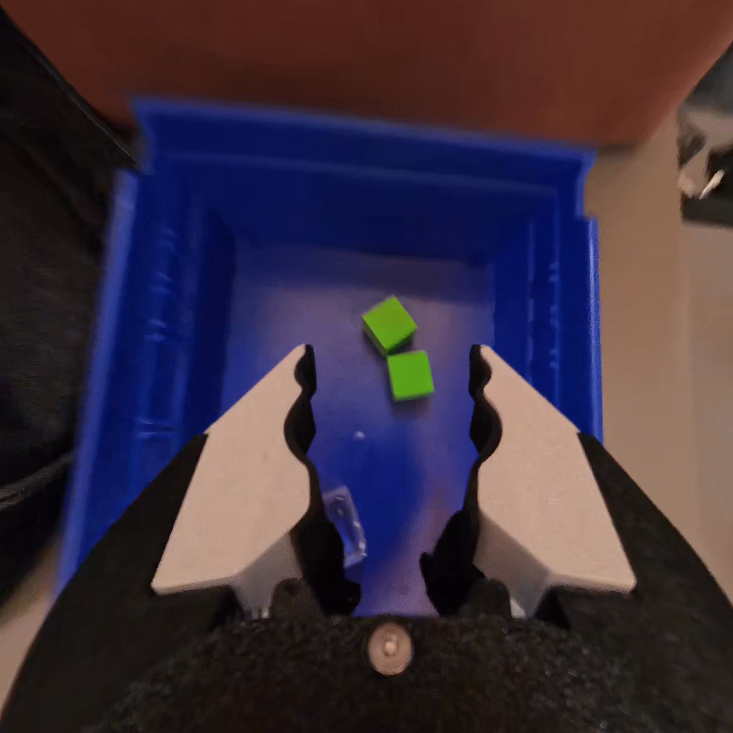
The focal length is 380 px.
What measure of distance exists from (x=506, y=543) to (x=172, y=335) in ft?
0.624

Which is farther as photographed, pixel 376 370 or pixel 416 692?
pixel 376 370

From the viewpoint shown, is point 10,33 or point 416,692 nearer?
point 416,692

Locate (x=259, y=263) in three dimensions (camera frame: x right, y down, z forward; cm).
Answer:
(-7.2, -7.0, 27.4)

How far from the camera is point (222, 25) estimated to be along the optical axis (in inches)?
8.16

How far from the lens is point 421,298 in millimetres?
269

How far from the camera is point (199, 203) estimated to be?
0.742ft

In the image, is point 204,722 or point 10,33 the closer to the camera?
point 204,722

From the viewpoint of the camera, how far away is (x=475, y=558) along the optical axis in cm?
7.1

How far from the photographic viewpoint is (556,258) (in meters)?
0.195

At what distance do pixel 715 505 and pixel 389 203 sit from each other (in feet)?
2.011

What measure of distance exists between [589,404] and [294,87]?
245mm

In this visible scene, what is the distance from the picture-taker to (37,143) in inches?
9.04

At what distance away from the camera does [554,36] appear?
7.83 inches

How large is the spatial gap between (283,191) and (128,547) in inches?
7.93

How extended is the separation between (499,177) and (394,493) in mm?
194

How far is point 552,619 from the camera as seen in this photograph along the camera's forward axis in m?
0.057

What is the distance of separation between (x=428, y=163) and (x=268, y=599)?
0.197 metres

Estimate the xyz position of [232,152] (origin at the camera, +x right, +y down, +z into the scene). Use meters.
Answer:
(-0.065, -0.105, 0.200)

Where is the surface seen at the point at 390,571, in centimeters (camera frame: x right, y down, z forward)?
(1.6, 13.2, 23.6)

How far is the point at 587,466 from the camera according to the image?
77 mm
